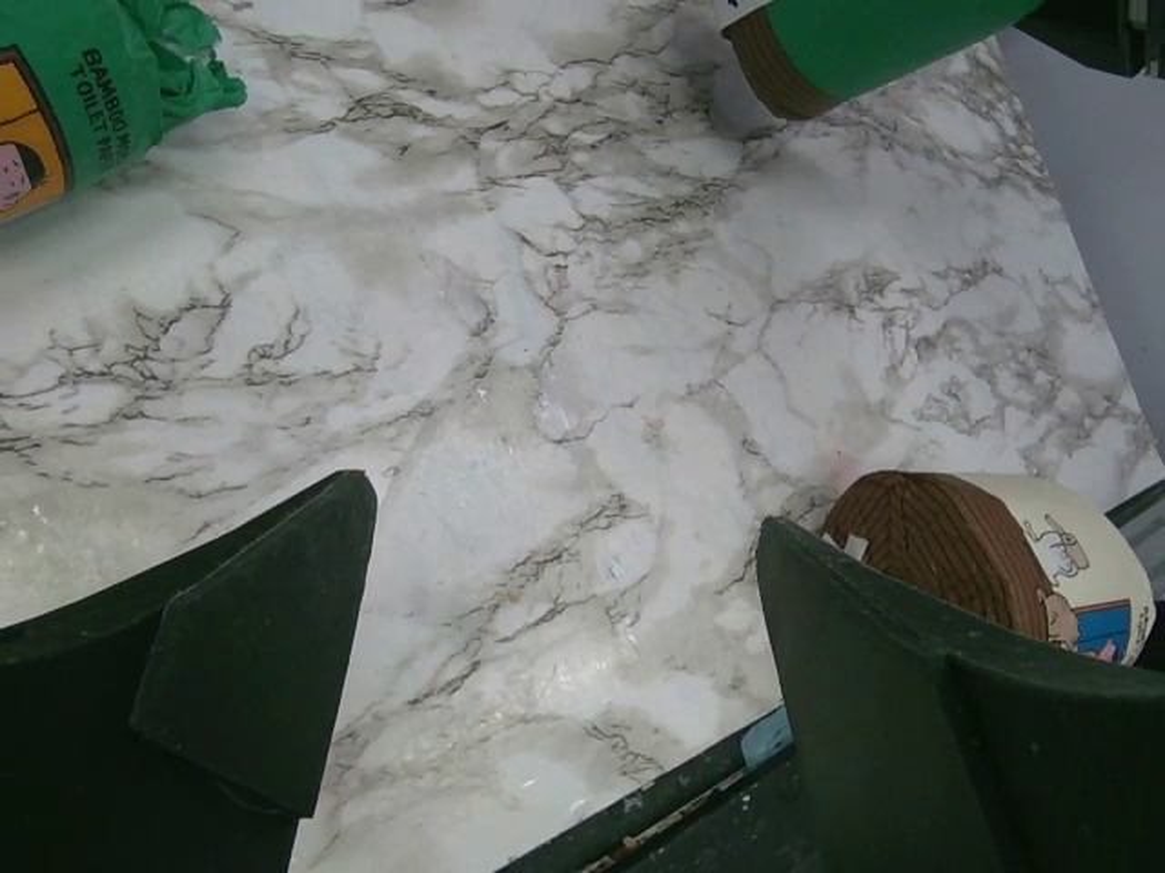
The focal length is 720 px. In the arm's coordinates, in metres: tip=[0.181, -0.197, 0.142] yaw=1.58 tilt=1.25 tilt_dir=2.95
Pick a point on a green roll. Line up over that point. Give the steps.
Green roll: pixel (102, 77)
Spot straight below the gripper: (387, 596)
Error right in the picture ≈ -0.106 m
Error up in the picture ≈ 0.121 m
Picture right, in the arm's axes = (cos(yaw), sin(yaw)) = (cos(1.58), sin(1.58)) = (-0.009, 1.000)
Picture up, in the arm's axes = (-sin(yaw), cos(yaw)) = (-1.000, -0.009)
Move = error right · picture right + error up · picture up = -0.106 · (-0.009, 1.000) + 0.121 · (-1.000, -0.009) = (-0.120, -0.107) m
New position = tip + move = (0.181, -0.197) + (-0.120, -0.107) = (0.061, -0.304) m
Length of the move = √((-0.120)² + (-0.107)²) = 0.161 m
Lined up already (within 0.02 m)? 0.161 ≥ 0.02, so no
